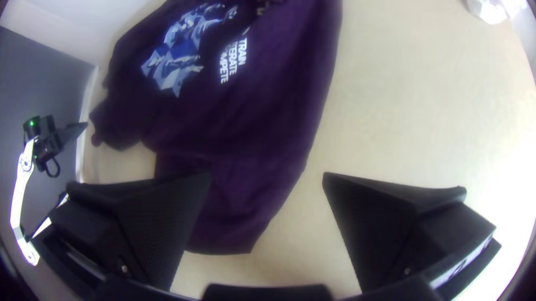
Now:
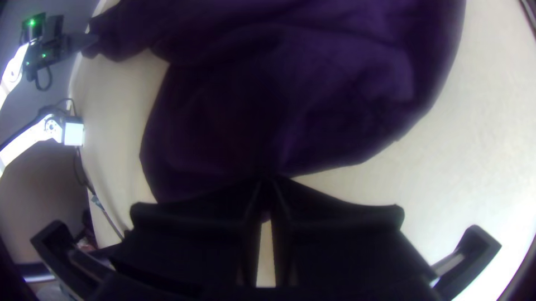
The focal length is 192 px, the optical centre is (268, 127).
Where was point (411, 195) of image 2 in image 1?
[318, 202]
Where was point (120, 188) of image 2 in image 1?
hidden
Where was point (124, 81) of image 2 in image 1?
[130, 165]
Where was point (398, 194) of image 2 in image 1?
[308, 203]
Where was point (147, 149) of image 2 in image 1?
hidden
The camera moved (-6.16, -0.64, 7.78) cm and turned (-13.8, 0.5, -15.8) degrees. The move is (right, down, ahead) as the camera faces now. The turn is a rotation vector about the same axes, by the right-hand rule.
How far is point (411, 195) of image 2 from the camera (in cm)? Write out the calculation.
In image 1: (318, 202)
Lens distortion: too large to triangulate
Depth by eye ≈ 9.0 cm
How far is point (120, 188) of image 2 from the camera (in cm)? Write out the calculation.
In image 1: hidden, so can't triangulate
Depth by eye ≈ 20.6 cm
